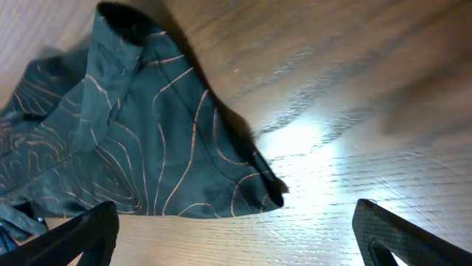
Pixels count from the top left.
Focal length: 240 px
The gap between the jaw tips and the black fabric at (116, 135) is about 4.7 in.
